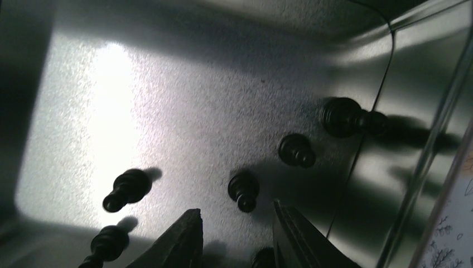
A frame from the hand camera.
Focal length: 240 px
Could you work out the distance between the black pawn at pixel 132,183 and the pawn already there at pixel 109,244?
1.3 inches.
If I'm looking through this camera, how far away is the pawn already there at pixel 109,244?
4.5 inches.
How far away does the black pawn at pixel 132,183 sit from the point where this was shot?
4.4 inches.
